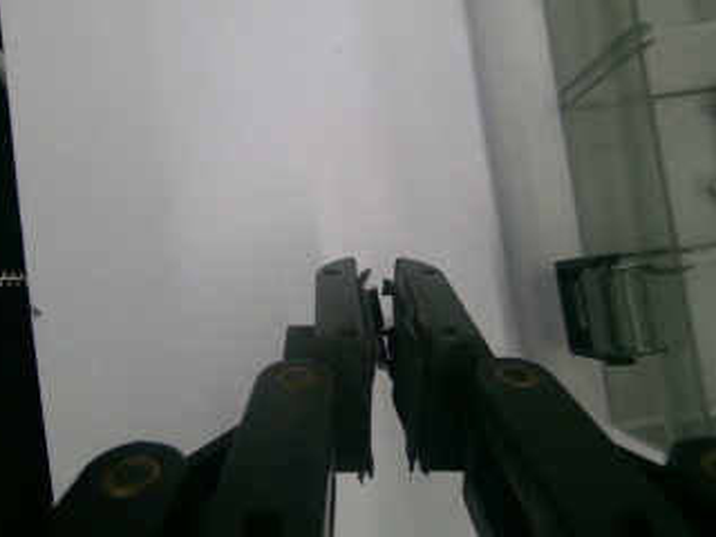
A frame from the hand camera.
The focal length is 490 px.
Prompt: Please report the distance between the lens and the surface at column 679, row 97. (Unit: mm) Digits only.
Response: 148

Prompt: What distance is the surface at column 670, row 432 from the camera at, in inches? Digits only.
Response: 5.8

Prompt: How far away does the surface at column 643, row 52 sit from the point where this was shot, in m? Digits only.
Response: 0.105

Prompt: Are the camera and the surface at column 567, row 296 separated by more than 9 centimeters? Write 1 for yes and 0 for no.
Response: 1

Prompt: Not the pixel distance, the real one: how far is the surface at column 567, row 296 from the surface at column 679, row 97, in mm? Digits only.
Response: 71

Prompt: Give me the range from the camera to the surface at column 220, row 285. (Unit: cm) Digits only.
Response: 14.2

